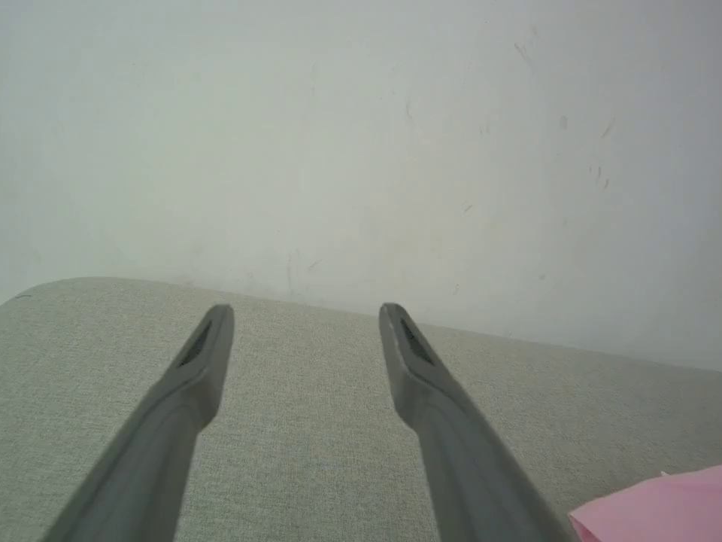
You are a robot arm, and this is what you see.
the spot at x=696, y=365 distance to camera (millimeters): 725
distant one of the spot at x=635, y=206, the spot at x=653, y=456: spot at x=635, y=206
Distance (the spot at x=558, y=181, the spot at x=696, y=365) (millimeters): 488
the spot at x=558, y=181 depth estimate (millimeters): 538
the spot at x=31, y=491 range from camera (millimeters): 181
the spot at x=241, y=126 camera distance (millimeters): 465
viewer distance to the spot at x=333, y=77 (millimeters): 450
